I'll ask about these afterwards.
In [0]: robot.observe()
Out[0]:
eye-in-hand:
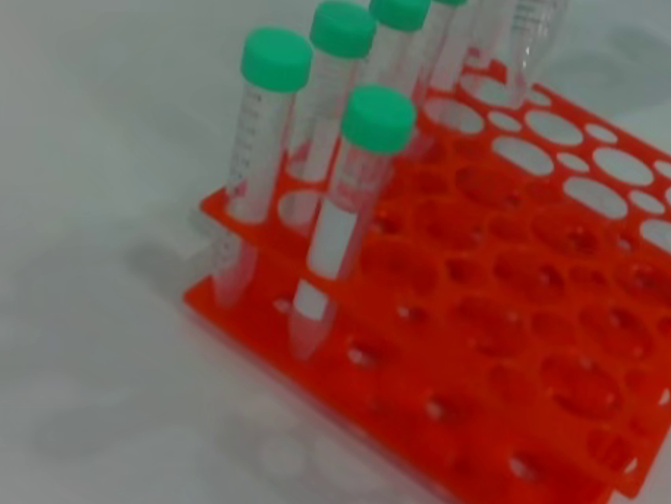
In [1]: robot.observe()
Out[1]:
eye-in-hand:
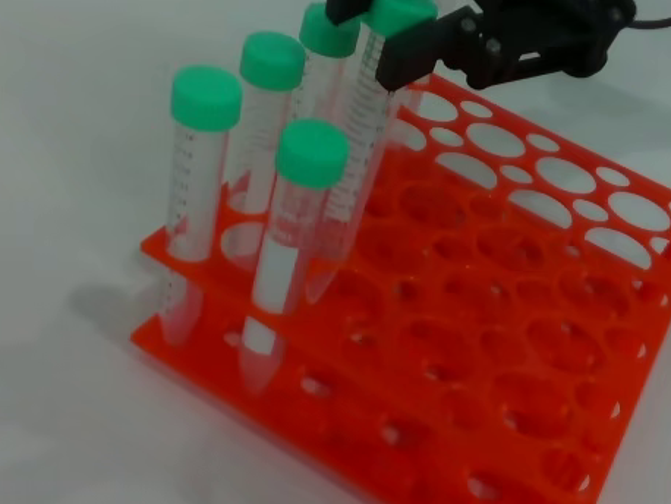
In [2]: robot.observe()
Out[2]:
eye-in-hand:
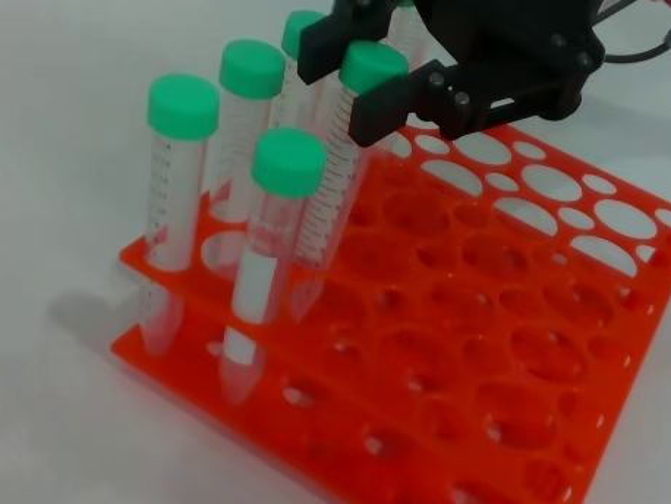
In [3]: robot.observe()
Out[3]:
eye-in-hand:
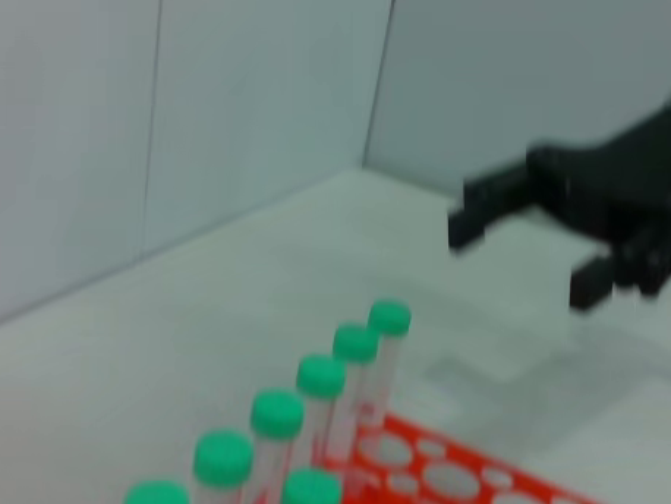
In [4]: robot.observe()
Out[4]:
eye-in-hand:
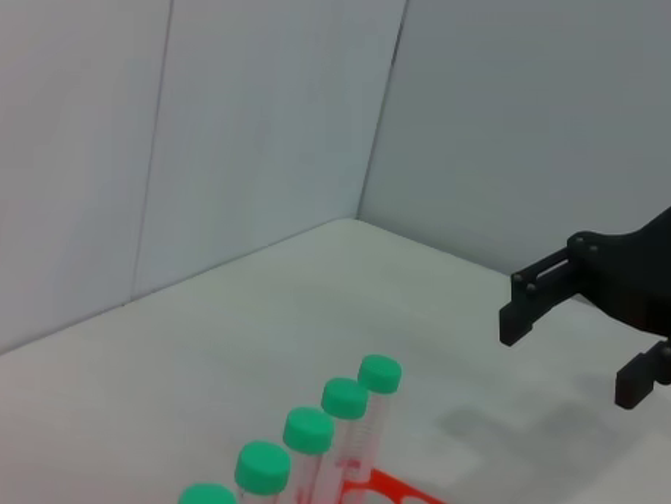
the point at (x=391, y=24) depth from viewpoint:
938 mm
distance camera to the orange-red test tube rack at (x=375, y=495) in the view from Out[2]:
306 mm
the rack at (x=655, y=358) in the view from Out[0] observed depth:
316 mm
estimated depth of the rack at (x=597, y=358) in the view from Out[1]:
328 mm
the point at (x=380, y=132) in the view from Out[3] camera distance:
1017 mm
